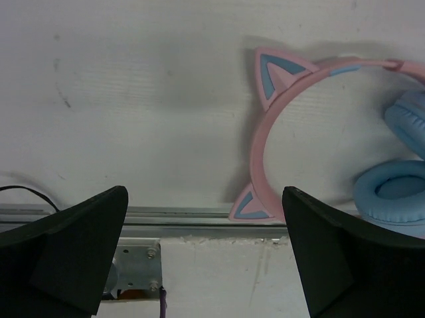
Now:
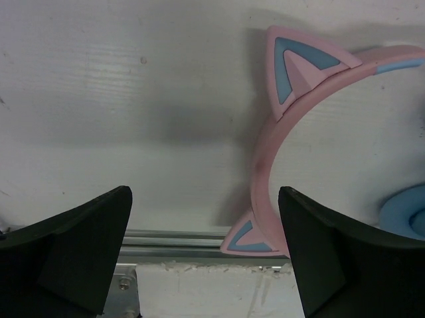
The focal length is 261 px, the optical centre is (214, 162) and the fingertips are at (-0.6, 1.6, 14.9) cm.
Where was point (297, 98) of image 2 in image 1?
[278, 95]
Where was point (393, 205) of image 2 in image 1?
[362, 182]
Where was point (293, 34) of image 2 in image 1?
[273, 51]
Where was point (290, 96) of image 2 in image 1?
[273, 94]
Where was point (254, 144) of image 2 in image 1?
[251, 132]
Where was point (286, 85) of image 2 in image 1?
[270, 86]
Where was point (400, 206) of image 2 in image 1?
[367, 182]
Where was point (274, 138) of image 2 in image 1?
[264, 126]
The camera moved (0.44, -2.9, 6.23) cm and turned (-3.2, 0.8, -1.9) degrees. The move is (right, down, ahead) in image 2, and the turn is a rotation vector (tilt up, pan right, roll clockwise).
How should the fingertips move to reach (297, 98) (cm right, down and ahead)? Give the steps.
In image 1: (278, 95)
Lens distortion: small
With the camera's turn undone = (278, 95) rotated by (3.2, -0.8, 1.9) degrees = (278, 82)
Disparity in x = 278 - 297 = -19 px
Pixels from centre = 278 - 214 = 64 px
Depth = (focal length * move right - pixels from centre * move ahead) / disparity = (261 * 0.44 - 64 * 6.23) / (-19) = (114.84 - 398.72) / (-19) = -283.88 / (-19) = 14.9 cm
Right of the camera = (x - centre x) * depth / focal length = (297 - 214) * 14.9 / 261 = 4.7 cm
Down from the camera = (y - centre y) * depth / focal length = (98 - 162) * 14.9 / 261 = -3.7 cm
Offset = (right, down, depth) - fingertips = (4.7, -3.7, 14.9) - (-0.6, 1.6, 14.9) = (5.3, -5.3, 0.0) cm
Between the fingers? no
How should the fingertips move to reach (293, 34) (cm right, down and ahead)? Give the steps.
In image 1: (273, 51)
Lens distortion: small
With the camera's turn undone = (273, 51) rotated by (3.2, -0.8, 1.9) degrees = (275, 36)
Disparity in x = 275 - 293 = -18 px
Pixels from centre = 275 - 214 = 61 px
Depth = (focal length * move right - pixels from centre * move ahead) / disparity = (261 * 0.44 - 61 * 6.23) / (-18) = (114.84 - 380.03) / (-18) = -265.19 / (-18) = 14.7 cm
Right of the camera = (x - centre x) * depth / focal length = (293 - 214) * 14.7 / 261 = 4.4 cm
Down from the camera = (y - centre y) * depth / focal length = (34 - 162) * 14.7 / 261 = -7.2 cm
Offset = (right, down, depth) - fingertips = (4.4, -7.2, 14.7) - (-0.6, 1.6, 14.9) = (5.0, -8.8, -0.2) cm
Between the fingers? no
